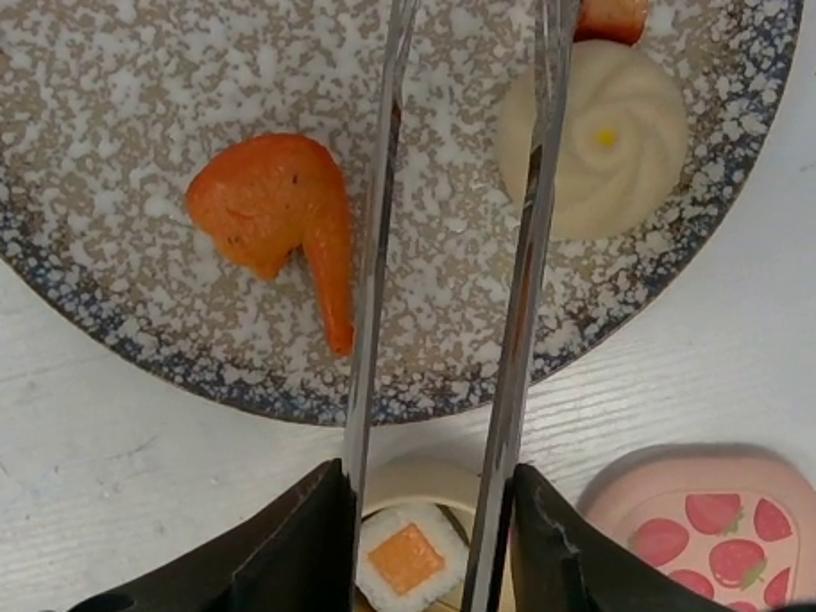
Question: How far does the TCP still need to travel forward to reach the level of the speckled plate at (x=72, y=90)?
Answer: About 13.3 cm.

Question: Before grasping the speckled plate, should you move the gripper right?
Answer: No.

